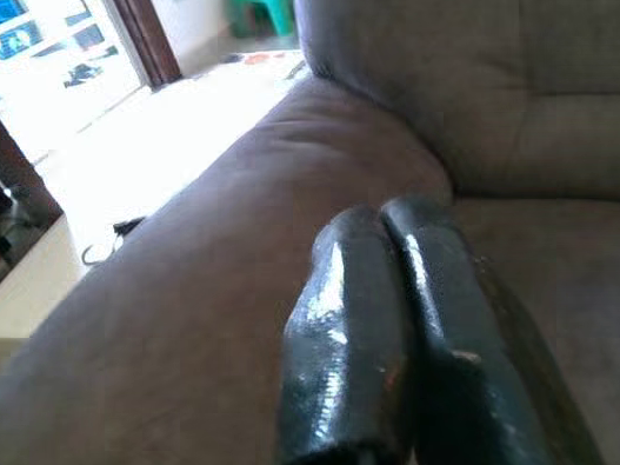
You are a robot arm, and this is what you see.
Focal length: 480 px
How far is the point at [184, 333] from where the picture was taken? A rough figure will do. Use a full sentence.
Along the camera's viewing axis, the point at [184, 333] is 0.35 m out.
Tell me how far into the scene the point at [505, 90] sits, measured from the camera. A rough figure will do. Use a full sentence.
The range from the camera to the point at [505, 90] is 0.53 m.
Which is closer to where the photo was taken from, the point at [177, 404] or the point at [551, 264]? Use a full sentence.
The nearer to the camera, of the point at [177, 404] and the point at [551, 264], is the point at [177, 404].
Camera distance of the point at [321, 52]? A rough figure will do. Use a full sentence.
The distance between the camera and the point at [321, 52] comes out to 0.63 m.
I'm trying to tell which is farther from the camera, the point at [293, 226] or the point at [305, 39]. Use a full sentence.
Out of the point at [293, 226] and the point at [305, 39], the one further from the camera is the point at [305, 39].
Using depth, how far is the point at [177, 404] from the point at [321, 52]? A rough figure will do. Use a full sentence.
The distance of the point at [177, 404] from the point at [321, 52] is about 0.48 m.
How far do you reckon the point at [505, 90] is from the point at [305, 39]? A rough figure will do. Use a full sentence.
The estimated distance from the point at [305, 39] to the point at [505, 90] is 0.28 m.
